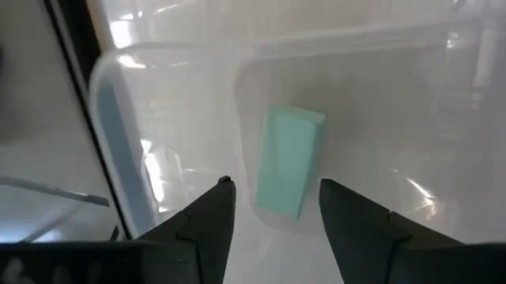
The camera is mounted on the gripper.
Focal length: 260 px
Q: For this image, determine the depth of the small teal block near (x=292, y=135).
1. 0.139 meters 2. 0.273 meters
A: 1. 0.139 meters
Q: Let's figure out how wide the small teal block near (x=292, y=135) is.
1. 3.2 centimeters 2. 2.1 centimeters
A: 1. 3.2 centimeters
